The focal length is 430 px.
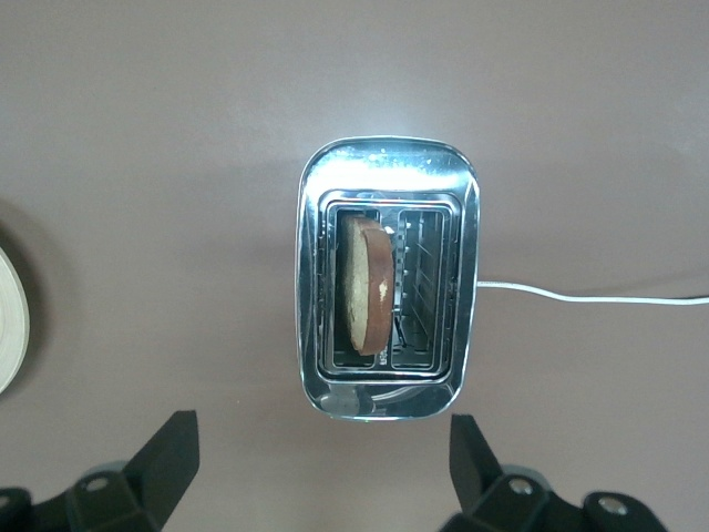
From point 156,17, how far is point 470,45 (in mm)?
361

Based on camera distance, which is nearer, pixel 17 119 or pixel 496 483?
pixel 496 483

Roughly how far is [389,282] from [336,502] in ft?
1.46

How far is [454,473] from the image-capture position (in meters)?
0.14

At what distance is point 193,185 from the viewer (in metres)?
0.52

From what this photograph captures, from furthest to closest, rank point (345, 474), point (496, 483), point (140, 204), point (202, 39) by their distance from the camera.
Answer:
point (345, 474) → point (140, 204) → point (202, 39) → point (496, 483)

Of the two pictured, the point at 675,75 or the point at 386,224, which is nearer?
the point at 386,224

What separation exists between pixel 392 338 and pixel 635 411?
42.8cm

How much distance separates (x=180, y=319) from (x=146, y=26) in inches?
13.78

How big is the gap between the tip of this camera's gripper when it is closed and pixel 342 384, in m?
0.22

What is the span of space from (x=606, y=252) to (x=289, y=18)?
18.91 inches

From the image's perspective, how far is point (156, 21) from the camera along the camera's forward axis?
48.4cm

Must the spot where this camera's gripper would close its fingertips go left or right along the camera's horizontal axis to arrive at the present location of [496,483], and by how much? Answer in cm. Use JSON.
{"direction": "right", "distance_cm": 4.6}

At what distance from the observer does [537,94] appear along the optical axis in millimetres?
507

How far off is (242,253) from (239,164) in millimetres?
108

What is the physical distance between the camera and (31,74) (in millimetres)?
492

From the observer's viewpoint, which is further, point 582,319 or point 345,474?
point 345,474

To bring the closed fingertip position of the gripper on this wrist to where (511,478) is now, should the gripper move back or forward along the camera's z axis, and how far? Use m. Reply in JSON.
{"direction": "back", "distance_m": 0.056}

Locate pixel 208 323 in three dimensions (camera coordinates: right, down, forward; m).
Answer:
(-0.192, 0.072, 0.554)

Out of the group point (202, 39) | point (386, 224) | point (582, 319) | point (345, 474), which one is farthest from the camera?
point (345, 474)

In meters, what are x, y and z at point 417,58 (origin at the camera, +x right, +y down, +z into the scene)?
(0.069, -0.244, 0.497)

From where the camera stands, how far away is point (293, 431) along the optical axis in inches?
23.06

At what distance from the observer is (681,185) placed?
53.0 centimetres

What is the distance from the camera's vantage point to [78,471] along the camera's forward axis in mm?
589

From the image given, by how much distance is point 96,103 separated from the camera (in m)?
0.50

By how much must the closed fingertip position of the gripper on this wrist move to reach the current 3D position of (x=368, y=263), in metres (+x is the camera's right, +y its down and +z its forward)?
(0.019, -0.063, 0.146)

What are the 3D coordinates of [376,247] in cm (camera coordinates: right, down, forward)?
(1.3, -1.4, 31.1)
